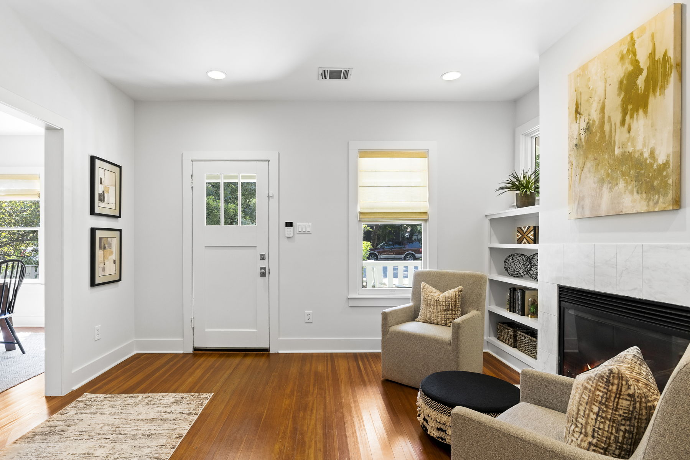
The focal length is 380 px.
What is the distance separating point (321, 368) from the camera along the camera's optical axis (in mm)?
3432

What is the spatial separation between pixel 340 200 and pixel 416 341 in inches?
66.9

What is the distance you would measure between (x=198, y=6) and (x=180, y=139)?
1823 mm

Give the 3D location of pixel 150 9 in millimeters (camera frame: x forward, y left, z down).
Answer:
(2409, 1235, -1392)

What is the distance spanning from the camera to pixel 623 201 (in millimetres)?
2161

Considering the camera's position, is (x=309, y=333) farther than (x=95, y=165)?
Yes

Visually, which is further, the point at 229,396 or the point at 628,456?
the point at 229,396

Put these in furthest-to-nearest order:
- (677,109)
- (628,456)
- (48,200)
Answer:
(48,200)
(677,109)
(628,456)

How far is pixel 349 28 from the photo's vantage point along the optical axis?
105 inches

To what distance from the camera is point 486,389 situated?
210 cm

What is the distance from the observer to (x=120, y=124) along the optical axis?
3.68m

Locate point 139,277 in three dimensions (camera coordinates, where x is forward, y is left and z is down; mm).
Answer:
(3914, 2157, 505)

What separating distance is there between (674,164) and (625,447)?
4.65 feet

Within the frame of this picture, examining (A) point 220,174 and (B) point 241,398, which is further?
(A) point 220,174

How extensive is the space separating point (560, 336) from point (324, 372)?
6.15 feet

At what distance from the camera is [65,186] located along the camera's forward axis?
9.18ft

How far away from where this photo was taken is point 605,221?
233cm

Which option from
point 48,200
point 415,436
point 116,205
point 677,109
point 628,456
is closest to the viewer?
point 628,456

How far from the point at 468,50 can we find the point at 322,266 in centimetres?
234

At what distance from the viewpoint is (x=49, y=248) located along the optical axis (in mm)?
2742

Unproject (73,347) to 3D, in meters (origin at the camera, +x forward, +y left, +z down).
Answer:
(2.89, 2.13, 0.92)

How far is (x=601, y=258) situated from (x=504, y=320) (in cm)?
183

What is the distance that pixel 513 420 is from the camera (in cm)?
156
